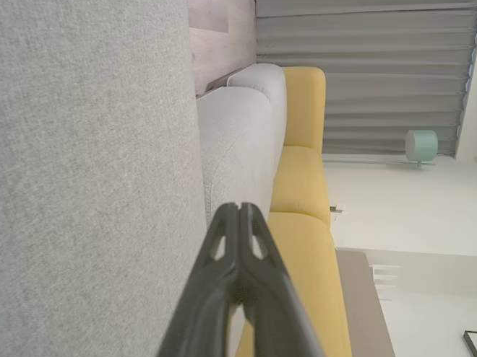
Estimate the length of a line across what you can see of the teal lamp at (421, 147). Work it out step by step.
True size ≈ 32.1 cm
Edges: (421, 130), (421, 166)
Size in the image = 166 − 130 = 36 px
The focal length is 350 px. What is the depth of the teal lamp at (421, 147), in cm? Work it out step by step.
Depth = focal length × true size ÷ size in the image = 350 × 32.1 ÷ 36 = 312.1 cm
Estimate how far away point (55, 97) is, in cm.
15.3
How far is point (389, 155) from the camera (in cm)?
350.4
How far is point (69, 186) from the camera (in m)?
0.162
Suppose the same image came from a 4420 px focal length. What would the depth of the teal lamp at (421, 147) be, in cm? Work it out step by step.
Depth = focal length × true size ÷ size in the image = 4420 × 32.1 ÷ 36 = 3941.2 cm
